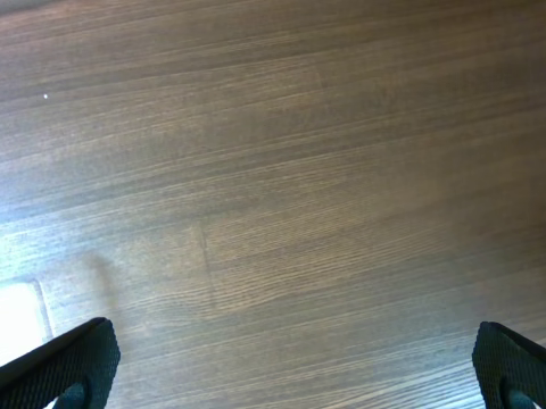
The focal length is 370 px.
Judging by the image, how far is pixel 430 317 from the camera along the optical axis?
38.2cm

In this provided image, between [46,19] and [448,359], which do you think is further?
[46,19]

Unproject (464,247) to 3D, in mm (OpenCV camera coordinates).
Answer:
(210, 47, 390)

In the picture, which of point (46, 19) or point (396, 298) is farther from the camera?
point (46, 19)

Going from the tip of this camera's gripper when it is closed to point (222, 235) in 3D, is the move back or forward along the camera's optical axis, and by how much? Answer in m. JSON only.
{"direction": "forward", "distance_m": 0.302}

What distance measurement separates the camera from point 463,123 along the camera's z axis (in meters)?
0.406

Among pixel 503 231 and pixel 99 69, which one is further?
pixel 99 69

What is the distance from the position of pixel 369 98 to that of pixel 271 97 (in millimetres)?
110

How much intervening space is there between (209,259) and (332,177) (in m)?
0.158

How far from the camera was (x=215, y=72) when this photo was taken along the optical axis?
417 millimetres

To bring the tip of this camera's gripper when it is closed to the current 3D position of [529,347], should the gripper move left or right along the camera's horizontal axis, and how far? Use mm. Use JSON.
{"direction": "right", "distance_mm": 47}

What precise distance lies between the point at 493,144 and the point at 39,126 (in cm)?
50.4

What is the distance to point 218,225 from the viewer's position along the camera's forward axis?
1.305 ft

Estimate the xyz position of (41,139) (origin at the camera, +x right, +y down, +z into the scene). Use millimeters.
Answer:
(-249, -71, 412)

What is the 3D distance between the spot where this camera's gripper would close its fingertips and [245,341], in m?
0.310

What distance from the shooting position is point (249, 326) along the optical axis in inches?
15.18

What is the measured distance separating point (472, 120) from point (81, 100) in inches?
17.26

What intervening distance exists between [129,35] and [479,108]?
40.7 centimetres

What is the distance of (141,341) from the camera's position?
386 mm

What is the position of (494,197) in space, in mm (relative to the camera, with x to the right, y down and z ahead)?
(248, -8, 395)

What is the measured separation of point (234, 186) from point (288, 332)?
16.3cm

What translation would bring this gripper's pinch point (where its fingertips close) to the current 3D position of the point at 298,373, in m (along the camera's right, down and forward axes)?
(0.021, 0.140, 0.285)

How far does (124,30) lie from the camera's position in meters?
0.425

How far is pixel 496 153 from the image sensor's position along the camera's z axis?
0.401m

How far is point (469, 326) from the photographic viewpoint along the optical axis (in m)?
0.380
